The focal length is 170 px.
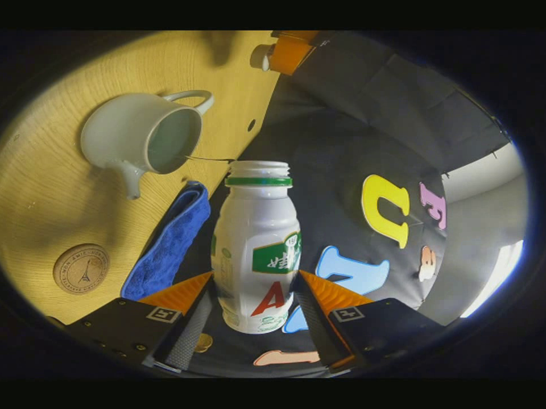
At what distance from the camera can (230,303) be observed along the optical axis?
10.4cm

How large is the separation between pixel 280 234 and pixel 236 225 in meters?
0.025

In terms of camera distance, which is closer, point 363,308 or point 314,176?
point 363,308

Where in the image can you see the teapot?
(141, 136)

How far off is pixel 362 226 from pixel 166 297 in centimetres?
58.5

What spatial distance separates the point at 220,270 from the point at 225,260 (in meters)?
0.013

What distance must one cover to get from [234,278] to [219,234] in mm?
33

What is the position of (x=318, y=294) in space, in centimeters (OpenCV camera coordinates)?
(3.3, 6.6, 9.6)

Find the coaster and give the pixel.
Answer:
[81, 268]

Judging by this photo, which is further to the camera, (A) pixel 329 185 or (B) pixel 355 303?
(A) pixel 329 185

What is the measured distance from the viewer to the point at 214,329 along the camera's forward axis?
0.331 m

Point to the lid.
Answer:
[260, 57]

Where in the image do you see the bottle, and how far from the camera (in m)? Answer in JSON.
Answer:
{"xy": [255, 250], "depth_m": 0.093}

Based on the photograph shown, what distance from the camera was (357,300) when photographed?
0.084 meters

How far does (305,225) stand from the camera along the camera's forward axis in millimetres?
530

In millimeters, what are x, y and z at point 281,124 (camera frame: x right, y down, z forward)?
(46, -354, 596)

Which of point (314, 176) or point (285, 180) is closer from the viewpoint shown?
point (285, 180)

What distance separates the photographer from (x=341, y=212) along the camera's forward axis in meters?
0.529

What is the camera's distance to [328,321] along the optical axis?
63 mm

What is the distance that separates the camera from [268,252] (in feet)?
0.309

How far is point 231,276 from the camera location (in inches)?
3.80
